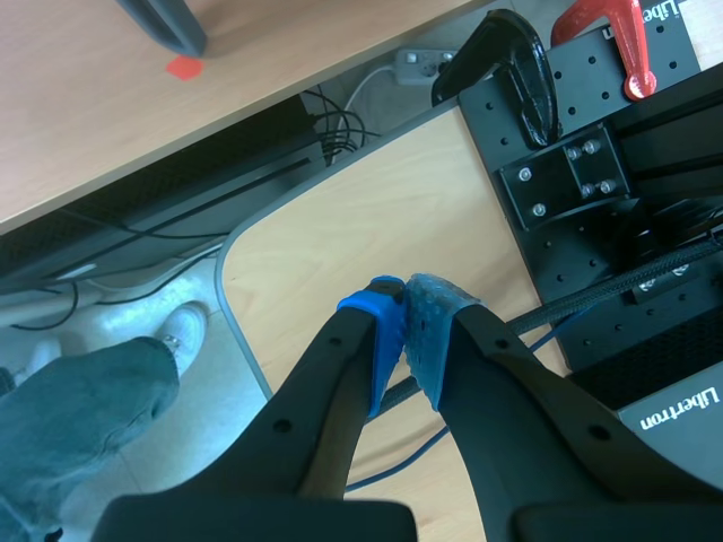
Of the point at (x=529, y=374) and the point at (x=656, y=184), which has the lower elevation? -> point at (x=656, y=184)
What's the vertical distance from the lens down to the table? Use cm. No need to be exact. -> 36
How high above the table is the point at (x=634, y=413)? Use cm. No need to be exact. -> 6
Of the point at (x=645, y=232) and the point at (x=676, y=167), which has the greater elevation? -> point at (x=676, y=167)
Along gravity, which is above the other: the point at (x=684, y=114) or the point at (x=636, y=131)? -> point at (x=684, y=114)
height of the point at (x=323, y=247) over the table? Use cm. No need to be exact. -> 0
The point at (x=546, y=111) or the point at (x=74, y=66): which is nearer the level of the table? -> point at (x=74, y=66)
